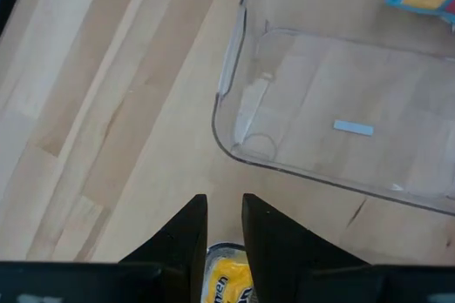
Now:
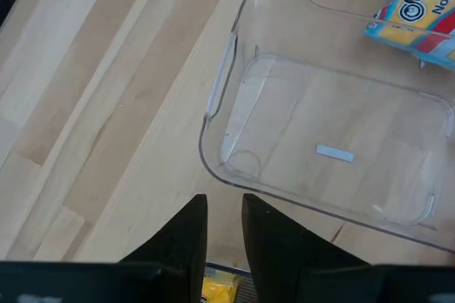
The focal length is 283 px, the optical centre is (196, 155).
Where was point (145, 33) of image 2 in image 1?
[151, 15]
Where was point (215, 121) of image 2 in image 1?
[228, 100]
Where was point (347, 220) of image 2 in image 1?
[369, 194]
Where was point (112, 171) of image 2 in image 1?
[127, 157]
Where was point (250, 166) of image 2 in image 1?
[266, 146]
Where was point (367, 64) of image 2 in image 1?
[386, 32]
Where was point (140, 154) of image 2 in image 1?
[154, 139]
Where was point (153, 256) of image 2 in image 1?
on the gripper
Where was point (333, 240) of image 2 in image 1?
[354, 217]
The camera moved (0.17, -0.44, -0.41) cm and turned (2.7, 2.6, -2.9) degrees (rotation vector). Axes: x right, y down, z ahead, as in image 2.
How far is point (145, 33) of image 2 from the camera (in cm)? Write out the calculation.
Match in image 1: (151, 15)
Lens distortion: small
Without the rotation = (151, 15) rotated by (-2.7, -2.6, 2.9) degrees = (146, 28)
Shift in y = 28 − 33 = -5 px, too small to triangulate
Estimated depth ≈ 34.3 cm
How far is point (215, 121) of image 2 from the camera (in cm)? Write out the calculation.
Match in image 1: (228, 100)
Lens distortion: small
Without the rotation = (228, 100) rotated by (-2.7, -2.6, 2.9) degrees = (217, 115)
Shift in y = 115 − 121 = -6 px, too small to triangulate
Estimated depth ≈ 32.5 cm
